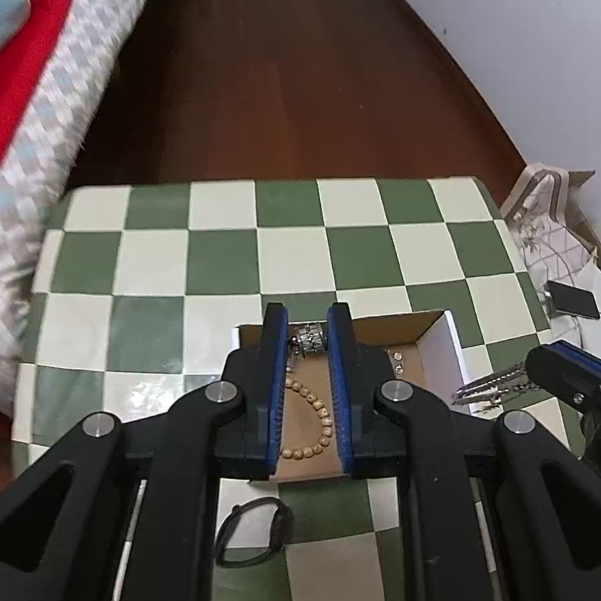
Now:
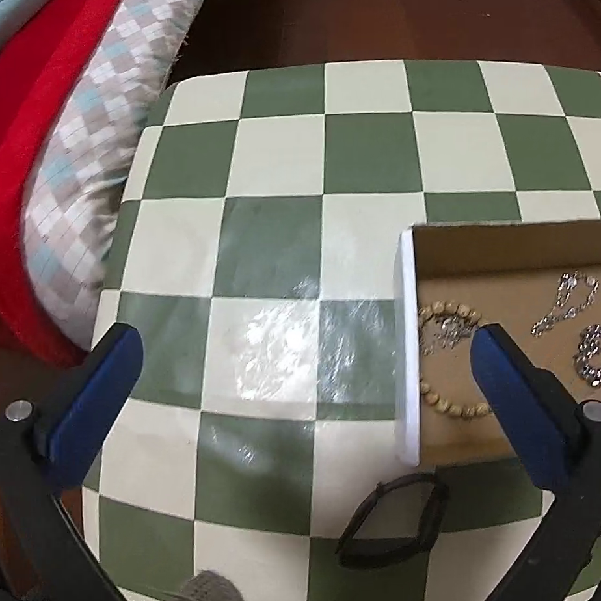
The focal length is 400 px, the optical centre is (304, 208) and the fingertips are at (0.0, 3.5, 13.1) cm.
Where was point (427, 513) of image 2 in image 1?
[274, 528]
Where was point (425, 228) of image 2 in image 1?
[248, 327]
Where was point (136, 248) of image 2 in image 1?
[46, 332]
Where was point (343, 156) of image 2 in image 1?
[201, 264]
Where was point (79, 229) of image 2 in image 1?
out of view
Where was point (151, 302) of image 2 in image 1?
[61, 374]
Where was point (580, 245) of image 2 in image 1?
[381, 332]
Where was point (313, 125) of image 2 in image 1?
[179, 239]
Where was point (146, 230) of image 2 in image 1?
[53, 317]
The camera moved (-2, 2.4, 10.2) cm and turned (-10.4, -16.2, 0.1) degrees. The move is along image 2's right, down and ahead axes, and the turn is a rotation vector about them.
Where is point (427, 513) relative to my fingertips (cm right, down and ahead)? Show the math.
Match in image 1: (274, 528)
Lens distortion: too large to triangulate
Estimated depth ≈ 16.8 cm
Right of the camera ≈ 6.9 cm
Down from the camera ≈ 17.1 cm
Offset = (right, down, depth) − fingertips = (6.9, 17.1, 16.8) − (0.0, 3.5, 13.1) = (6.9, 13.6, 3.7) cm
Would the fingertips close on that exact spot? no
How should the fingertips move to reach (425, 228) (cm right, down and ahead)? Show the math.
Match in image 1: (248, 327)
Lens distortion: too large to triangulate
Estimated depth ≈ 19.9 cm
Right of the camera ≈ 6.2 cm
Down from the camera ≈ 1.0 cm
Offset = (right, down, depth) − fingertips = (6.2, 1.0, 19.9) − (0.0, 3.5, 13.1) = (6.2, -2.5, 6.8) cm
Would the fingertips close on that exact spot? no
